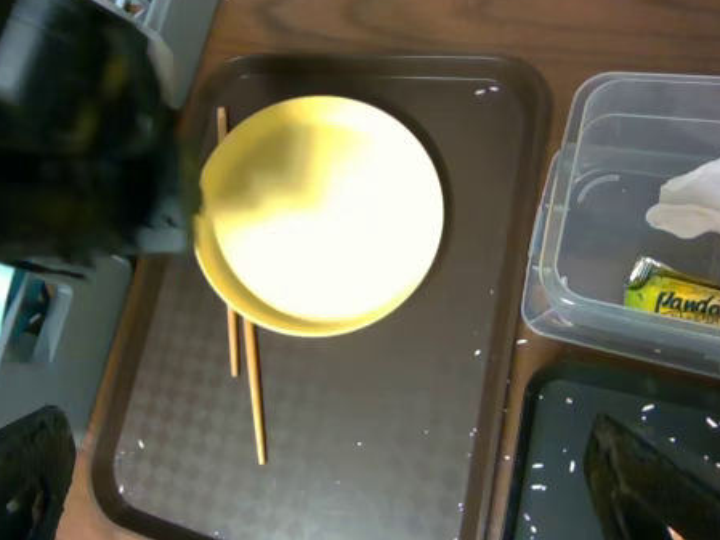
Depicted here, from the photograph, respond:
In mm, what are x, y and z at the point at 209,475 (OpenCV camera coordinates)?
(-114, 155, 386)

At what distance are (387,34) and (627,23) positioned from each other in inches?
7.23

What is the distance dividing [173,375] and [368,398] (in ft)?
0.529

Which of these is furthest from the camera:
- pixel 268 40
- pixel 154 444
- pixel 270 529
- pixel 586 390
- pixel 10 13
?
pixel 268 40

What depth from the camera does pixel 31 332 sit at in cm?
37.5

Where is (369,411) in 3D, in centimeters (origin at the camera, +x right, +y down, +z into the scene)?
(0.6, 10.0, 37.0)

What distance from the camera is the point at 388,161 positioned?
1.362ft

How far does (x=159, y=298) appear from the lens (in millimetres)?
433

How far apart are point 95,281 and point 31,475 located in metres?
0.362

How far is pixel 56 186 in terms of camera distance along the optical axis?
0.203 m

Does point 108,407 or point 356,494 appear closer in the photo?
point 356,494

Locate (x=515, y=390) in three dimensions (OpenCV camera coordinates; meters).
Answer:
(0.102, 0.079, 0.352)

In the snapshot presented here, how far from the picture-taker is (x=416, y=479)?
13.84 inches

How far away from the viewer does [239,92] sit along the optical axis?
0.466 m

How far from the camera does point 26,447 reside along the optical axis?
0.082 meters

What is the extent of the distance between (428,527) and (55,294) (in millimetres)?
320

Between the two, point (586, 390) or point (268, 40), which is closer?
point (586, 390)

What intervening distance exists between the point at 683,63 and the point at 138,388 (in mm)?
480

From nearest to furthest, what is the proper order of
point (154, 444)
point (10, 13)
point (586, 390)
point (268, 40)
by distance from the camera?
point (10, 13) → point (586, 390) → point (154, 444) → point (268, 40)

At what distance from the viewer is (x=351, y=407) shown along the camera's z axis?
0.374m

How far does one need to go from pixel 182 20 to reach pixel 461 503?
0.458 metres

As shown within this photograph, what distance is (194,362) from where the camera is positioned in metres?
0.411

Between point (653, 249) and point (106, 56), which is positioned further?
point (653, 249)
